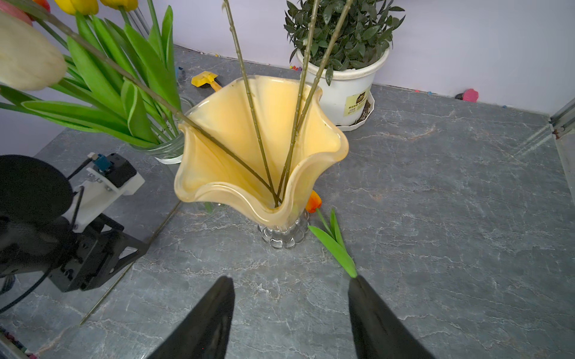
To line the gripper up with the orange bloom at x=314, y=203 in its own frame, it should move 4.2cm right and 11.0cm down.
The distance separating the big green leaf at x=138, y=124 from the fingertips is 23.2cm.
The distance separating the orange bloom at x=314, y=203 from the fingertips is 25.7cm.
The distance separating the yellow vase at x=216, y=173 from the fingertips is 12.1cm.
